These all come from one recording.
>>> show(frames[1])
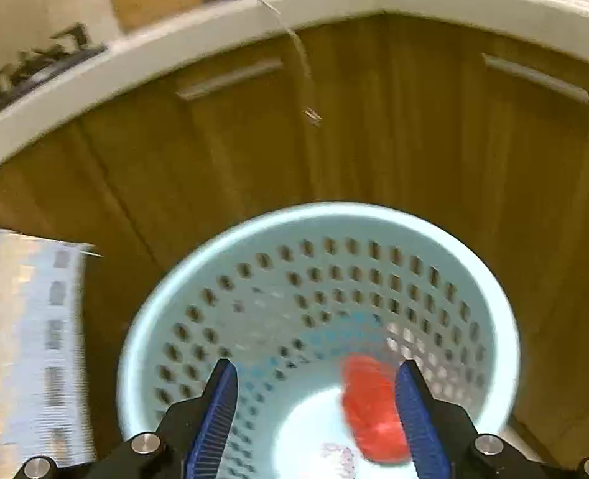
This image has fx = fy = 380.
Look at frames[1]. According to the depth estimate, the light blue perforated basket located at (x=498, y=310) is 21.7 centimetres from the camera.
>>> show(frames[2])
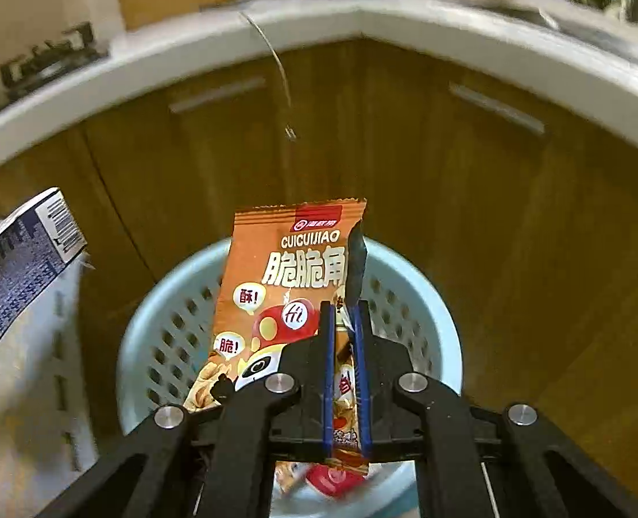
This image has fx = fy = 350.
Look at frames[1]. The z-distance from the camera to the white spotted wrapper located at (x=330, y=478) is 35.8 centimetres.
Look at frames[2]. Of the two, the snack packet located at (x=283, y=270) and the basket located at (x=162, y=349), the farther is the basket.
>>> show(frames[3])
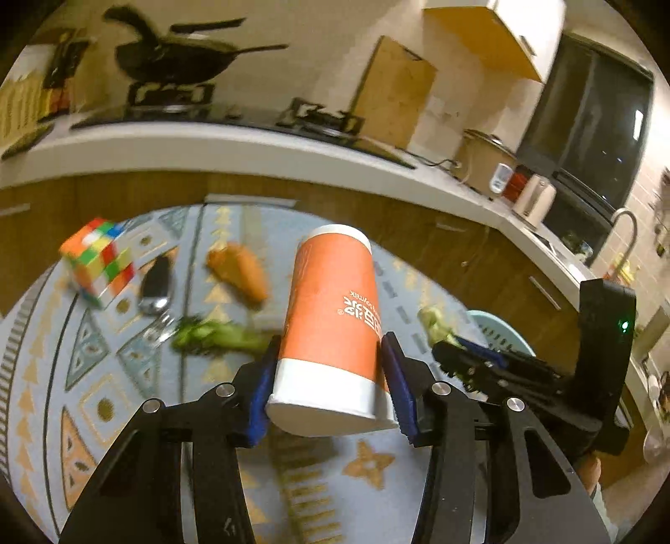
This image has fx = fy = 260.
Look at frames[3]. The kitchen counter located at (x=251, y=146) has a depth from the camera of 30.6 centimetres.
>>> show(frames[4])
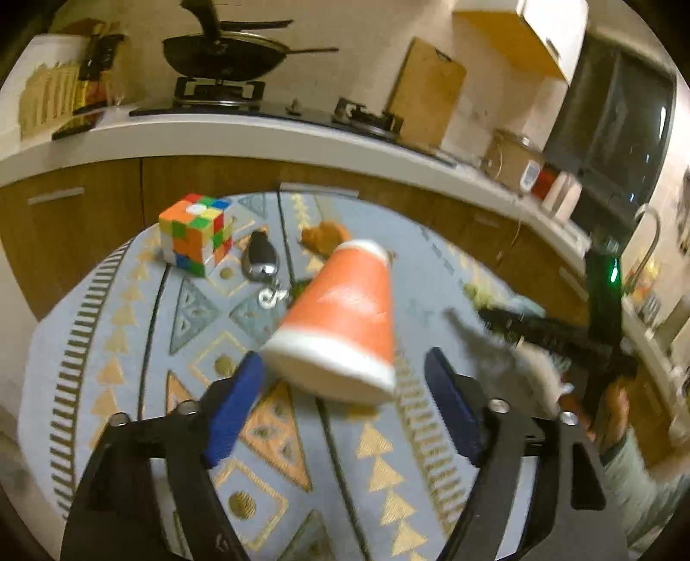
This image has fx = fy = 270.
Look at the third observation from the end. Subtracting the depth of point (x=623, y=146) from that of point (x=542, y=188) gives 11.9 centimetres.
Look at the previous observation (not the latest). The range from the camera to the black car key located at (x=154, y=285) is 19.5 centimetres.
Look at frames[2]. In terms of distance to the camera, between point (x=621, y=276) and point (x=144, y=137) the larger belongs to point (x=144, y=137).
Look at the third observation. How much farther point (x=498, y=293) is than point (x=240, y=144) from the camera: 43.5 centimetres.
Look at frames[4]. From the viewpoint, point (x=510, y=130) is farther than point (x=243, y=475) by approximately 86.5 centimetres.
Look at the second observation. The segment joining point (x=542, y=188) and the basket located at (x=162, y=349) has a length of 44.8 centimetres.
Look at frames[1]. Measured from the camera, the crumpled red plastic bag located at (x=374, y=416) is 37.3 centimetres away.
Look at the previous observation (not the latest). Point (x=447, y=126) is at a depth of 103.0 centimetres.
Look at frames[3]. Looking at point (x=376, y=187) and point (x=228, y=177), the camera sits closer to point (x=228, y=177).
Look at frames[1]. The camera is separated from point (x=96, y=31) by 78.2 centimetres.
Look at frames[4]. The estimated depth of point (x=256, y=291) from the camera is 23.9 centimetres.
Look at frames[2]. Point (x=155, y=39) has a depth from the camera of 41.4 centimetres.
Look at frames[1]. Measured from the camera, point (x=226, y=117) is 50.6 centimetres away.
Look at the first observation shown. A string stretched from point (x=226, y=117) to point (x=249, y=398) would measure 36.2 centimetres.
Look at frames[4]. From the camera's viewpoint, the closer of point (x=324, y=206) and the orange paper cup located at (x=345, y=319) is the orange paper cup located at (x=345, y=319).
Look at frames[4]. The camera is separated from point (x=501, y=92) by 92.4 centimetres.
